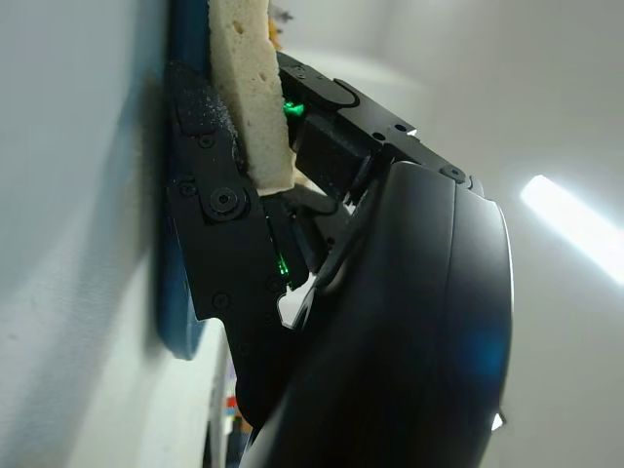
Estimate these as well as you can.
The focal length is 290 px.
Q1. So how far away from us is the point at (271, 270) in this picture?
A1. 76 mm

Q2. Give me the range from the camera to the point at (212, 238).
A2. 76 mm

Q3. I want to know how far the point at (260, 335) is from the camera.
A3. 72 mm

Q4. From this vantage point, how far off is the point at (255, 401)?
A4. 69 mm

Q5. What's the distance to the point at (212, 305) from the camera position?
A5. 73 mm

Q6. Tell me the distance between the point at (255, 401) and the point at (260, 335).
A6. 15 mm

Q7. Give me the depth of the point at (196, 249).
A7. 75 mm

